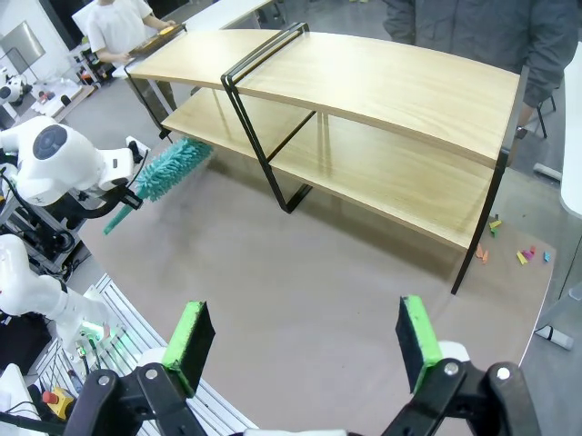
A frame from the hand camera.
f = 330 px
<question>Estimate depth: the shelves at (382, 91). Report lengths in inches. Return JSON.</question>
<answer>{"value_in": 15.2}</answer>
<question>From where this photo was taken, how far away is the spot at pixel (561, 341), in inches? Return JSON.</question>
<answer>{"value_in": 38.9}</answer>
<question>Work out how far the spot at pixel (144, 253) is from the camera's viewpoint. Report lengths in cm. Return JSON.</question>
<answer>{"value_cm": 79.7}</answer>
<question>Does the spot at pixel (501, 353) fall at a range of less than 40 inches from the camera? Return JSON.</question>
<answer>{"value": true}</answer>
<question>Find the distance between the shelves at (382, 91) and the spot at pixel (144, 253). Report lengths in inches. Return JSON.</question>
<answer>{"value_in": 27.3}</answer>
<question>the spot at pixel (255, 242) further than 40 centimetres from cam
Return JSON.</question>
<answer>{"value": true}</answer>
